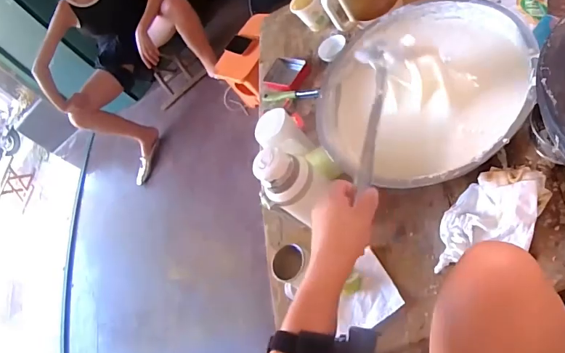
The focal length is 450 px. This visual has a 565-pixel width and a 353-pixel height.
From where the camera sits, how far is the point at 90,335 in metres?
2.248

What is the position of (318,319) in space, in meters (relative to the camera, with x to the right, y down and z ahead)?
(0.030, 0.136, 0.414)

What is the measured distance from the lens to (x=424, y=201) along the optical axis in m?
0.692

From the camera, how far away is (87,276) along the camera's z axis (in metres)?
2.444

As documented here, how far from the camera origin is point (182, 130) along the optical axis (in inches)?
90.09

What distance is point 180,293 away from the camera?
6.497 ft

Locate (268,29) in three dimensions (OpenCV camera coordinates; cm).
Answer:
(-5.7, -39.9, 120.0)

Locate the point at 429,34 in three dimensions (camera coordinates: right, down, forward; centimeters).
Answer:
(24.4, -25.1, 72.5)

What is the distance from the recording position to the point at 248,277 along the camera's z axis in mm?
1874

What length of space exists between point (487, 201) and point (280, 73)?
0.596 m

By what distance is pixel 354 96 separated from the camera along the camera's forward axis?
31.10 inches

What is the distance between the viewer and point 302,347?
1.300 feet

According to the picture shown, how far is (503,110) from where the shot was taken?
617 millimetres
